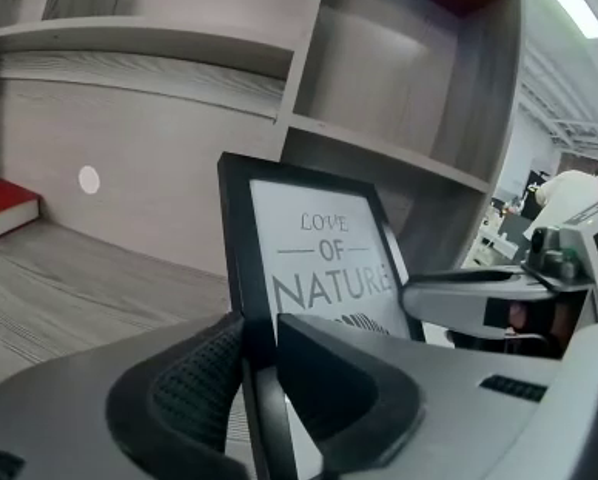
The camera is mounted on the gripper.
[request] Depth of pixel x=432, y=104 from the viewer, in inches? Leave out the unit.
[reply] 12.3
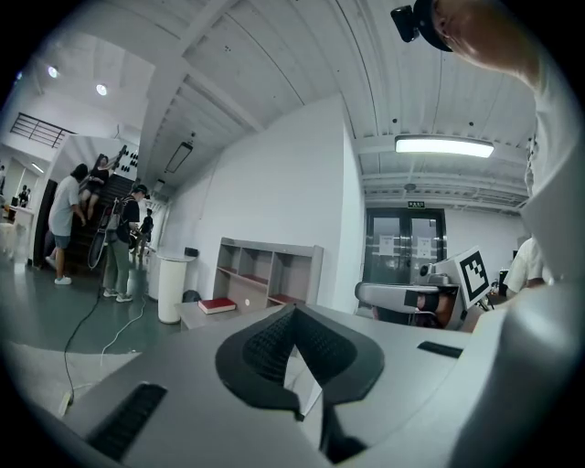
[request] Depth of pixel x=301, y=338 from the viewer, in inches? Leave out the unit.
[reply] 3.7
